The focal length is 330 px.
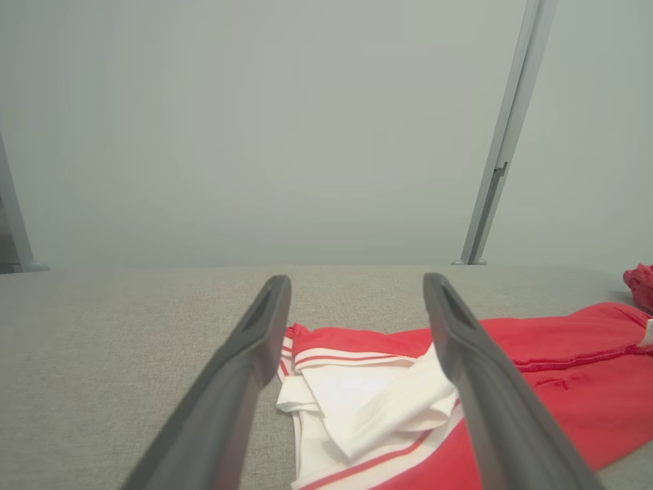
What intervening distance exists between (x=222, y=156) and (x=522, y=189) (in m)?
0.70

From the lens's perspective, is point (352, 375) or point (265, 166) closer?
point (352, 375)

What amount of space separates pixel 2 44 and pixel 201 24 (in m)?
0.29

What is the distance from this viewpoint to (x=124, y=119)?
59.5 cm

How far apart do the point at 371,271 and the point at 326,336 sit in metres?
0.20

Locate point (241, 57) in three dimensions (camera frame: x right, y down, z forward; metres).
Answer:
(-0.144, -0.318, 0.591)

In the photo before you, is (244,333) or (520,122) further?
(520,122)

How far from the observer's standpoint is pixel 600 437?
21.0cm

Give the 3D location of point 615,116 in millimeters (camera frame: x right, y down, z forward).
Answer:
(711, -321, 745)

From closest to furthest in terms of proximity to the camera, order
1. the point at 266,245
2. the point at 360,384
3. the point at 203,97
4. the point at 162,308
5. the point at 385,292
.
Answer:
the point at 360,384
the point at 162,308
the point at 385,292
the point at 203,97
the point at 266,245

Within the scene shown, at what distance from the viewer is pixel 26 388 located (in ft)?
0.81

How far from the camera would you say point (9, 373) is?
0.857 ft

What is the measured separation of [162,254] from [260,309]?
0.68 metres

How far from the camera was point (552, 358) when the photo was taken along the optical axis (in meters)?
0.27

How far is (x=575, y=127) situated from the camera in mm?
748

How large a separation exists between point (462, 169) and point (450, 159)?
4.0 centimetres

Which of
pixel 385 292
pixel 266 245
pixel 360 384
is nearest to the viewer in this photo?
pixel 360 384

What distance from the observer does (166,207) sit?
2.165 ft

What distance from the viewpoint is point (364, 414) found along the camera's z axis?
0.651 ft

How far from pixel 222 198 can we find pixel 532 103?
2.319ft

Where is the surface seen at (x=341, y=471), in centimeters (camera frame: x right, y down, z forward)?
(0.8, 12.2, 17.1)

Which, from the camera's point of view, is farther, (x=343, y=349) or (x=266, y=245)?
(x=266, y=245)

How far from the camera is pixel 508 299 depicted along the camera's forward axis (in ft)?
1.32
